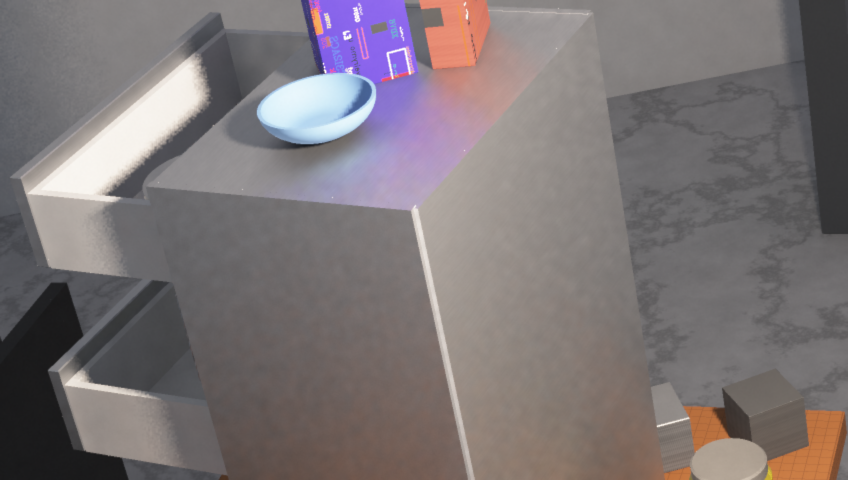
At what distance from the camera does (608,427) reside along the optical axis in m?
1.848

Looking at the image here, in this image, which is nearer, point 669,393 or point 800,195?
point 669,393

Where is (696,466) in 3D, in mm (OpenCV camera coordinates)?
(243, 202, 1833)

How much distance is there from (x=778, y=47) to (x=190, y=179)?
2.932 m

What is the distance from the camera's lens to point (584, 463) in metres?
1.807

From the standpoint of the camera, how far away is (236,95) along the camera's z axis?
1941 millimetres

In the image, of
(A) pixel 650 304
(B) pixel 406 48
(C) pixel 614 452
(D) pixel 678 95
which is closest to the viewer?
(B) pixel 406 48

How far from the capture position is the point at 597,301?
1.802 metres

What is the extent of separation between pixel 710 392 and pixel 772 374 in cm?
139.4

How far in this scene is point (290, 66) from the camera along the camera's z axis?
175.8 cm

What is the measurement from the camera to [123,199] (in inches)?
65.18

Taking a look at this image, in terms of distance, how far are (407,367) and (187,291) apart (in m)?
0.199

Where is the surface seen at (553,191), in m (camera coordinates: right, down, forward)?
(0.107, -0.040, 1.701)

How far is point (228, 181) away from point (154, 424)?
0.290 m

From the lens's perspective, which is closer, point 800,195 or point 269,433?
point 269,433

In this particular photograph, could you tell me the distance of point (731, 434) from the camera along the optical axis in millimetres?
2021

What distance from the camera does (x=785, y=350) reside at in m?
3.454
